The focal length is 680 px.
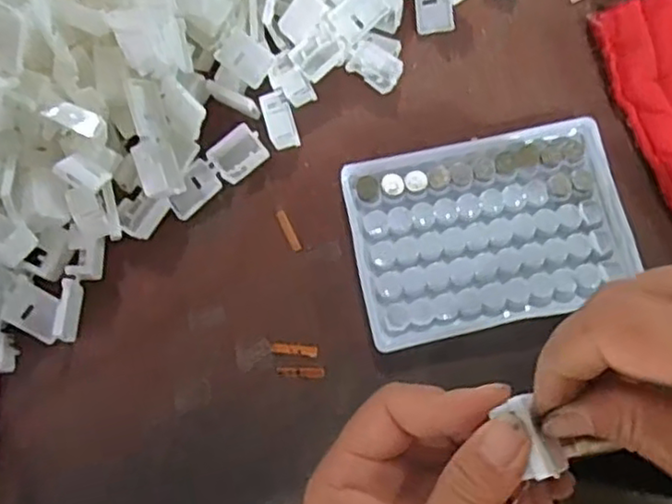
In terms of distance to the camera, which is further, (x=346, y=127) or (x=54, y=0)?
(x=346, y=127)

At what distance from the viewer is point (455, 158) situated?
13.45 inches

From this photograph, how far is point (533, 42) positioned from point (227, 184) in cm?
18.0

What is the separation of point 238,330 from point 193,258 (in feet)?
0.14

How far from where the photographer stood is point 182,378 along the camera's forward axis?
32.3 centimetres

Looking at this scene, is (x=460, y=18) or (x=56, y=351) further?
(x=460, y=18)

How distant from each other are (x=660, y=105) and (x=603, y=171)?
0.160 feet

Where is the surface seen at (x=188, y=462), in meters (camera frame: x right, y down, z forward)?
(-0.066, 0.094, 0.311)

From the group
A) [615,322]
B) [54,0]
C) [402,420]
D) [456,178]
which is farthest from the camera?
[456,178]

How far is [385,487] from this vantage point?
24.3cm

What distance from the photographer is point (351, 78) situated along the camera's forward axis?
0.36 meters

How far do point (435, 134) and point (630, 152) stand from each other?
100 mm

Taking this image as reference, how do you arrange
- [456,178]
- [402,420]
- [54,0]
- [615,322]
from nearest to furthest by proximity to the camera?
[615,322] < [402,420] < [54,0] < [456,178]

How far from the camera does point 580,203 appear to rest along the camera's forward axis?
330 mm

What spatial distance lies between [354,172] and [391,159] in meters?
0.02

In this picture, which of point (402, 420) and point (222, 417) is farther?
point (222, 417)

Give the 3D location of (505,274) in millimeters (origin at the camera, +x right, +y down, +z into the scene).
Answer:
(81, 11, 324)

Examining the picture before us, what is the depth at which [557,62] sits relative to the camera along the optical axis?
35.9cm

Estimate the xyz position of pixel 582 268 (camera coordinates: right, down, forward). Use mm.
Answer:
(118, 8, 321)

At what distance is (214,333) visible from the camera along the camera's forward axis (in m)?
0.33

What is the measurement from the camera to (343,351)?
12.67 inches

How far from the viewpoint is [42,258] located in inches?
12.97

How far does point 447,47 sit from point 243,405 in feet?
0.70
